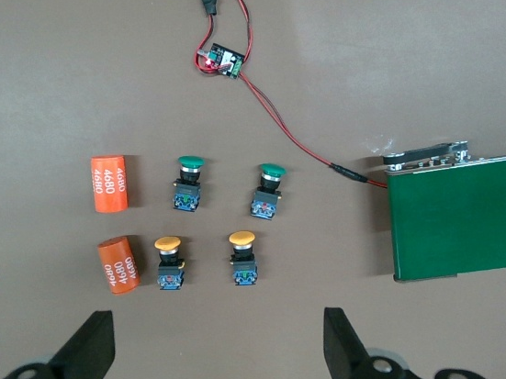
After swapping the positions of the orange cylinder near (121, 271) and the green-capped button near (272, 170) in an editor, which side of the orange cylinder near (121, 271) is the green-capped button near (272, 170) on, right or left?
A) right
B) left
B)
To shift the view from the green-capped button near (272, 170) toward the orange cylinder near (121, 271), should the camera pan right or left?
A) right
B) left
B)
